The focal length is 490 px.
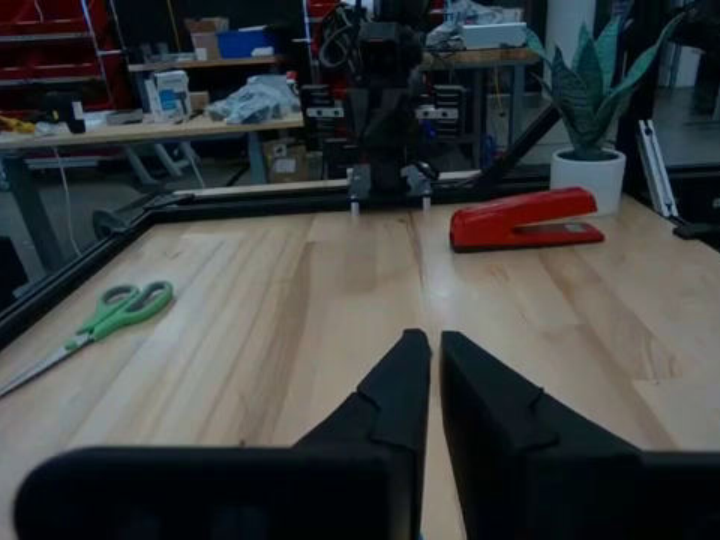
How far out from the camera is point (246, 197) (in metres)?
0.80

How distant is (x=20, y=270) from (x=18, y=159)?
675 mm

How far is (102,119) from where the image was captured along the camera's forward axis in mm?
2426

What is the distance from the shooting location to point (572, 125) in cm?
62.3

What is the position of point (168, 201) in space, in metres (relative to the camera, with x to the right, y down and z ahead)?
(-0.305, -0.109, 0.803)

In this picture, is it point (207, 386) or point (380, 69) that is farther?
point (380, 69)

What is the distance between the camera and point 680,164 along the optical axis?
0.74 metres

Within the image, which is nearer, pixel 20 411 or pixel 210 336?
pixel 20 411

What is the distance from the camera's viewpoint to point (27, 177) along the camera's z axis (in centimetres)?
258.9

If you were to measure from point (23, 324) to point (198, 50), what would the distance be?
4.36 m

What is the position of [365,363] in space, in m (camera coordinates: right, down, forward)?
(0.005, 0.075, 0.388)

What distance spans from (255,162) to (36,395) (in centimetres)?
219.3

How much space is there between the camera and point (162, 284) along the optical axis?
0.54m

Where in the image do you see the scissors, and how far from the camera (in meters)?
(104, 318), 0.482 meters

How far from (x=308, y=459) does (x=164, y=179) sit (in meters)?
3.69

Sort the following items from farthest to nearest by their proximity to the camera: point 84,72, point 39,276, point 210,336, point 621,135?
point 84,72
point 39,276
point 621,135
point 210,336

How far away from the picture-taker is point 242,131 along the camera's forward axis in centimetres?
213.7

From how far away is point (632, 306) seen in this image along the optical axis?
425mm
